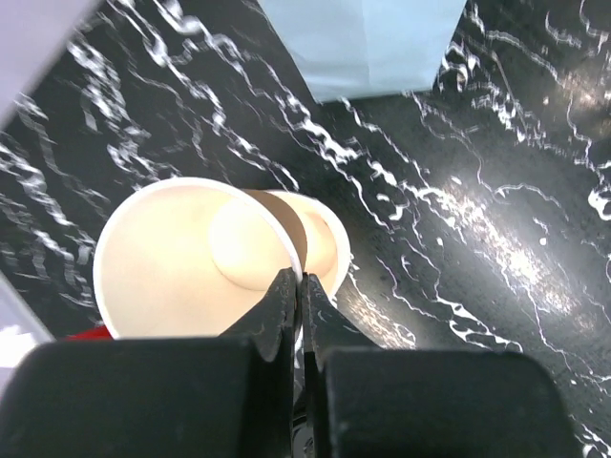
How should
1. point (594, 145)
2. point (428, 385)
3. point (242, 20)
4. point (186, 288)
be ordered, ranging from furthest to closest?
1. point (242, 20)
2. point (594, 145)
3. point (186, 288)
4. point (428, 385)

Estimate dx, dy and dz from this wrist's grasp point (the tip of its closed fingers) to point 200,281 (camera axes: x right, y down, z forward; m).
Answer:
(-0.053, 0.007, 0.045)

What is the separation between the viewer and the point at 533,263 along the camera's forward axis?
34.1 centimetres

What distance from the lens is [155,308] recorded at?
0.543ft

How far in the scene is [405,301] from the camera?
36.5 centimetres

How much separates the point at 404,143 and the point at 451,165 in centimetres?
4.8

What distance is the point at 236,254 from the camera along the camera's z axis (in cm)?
20.6

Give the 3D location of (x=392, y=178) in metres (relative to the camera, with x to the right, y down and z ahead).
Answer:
(0.083, -0.052, 0.361)

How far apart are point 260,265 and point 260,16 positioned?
0.29 meters

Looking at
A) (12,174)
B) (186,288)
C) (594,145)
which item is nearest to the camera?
(186,288)

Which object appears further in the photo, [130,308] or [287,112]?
[287,112]

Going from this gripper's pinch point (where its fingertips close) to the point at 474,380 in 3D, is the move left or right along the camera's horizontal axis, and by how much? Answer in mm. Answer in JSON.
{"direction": "right", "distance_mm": 16}

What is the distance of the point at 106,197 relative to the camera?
1.386ft

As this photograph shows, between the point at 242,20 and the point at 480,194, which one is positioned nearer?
the point at 480,194

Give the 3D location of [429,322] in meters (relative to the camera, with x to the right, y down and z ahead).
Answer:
(0.119, 0.087, 0.362)

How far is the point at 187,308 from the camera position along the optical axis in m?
0.18

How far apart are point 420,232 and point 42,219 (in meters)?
0.43

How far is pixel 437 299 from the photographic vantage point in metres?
0.36

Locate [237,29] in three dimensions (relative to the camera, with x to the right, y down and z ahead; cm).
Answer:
(-7.2, -21.0, 38.2)

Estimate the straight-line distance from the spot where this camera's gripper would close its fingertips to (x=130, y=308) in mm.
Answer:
73

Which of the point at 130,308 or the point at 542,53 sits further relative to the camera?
the point at 542,53

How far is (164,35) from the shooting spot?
1.304ft

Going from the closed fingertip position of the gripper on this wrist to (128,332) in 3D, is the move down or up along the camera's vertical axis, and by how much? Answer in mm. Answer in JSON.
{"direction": "down", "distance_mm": 21}

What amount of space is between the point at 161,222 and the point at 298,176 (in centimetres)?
22.6

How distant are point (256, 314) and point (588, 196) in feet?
1.17

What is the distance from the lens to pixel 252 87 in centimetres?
38.2

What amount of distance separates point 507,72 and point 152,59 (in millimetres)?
360
